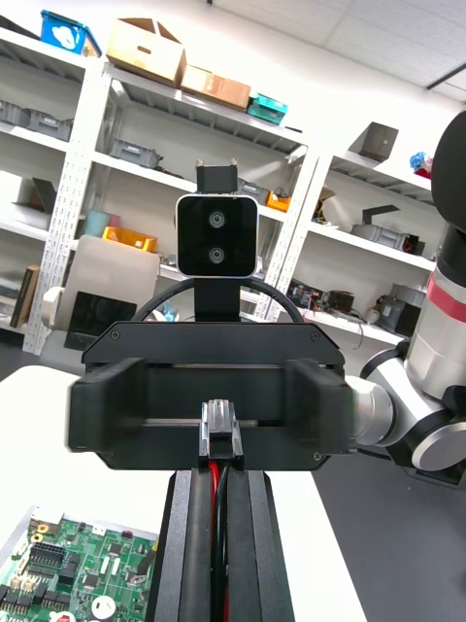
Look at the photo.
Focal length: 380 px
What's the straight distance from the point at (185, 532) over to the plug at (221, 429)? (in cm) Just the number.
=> 3.2
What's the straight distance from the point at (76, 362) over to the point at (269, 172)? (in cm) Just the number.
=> 187.9
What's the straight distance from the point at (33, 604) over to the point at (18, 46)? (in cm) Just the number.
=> 273.2
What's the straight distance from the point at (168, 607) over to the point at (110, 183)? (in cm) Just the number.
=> 293.6
